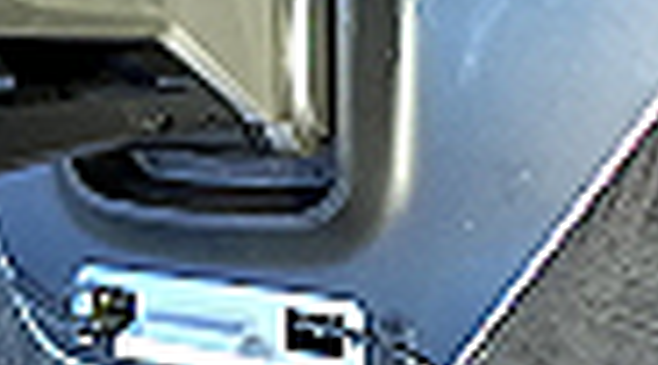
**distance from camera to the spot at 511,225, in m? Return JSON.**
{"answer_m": 0.394}

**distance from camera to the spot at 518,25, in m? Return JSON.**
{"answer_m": 0.382}

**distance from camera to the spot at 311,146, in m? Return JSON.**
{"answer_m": 0.382}

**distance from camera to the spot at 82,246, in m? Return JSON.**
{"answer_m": 0.476}

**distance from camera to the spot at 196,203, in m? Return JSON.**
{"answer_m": 0.438}

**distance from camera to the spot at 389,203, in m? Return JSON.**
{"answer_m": 0.409}

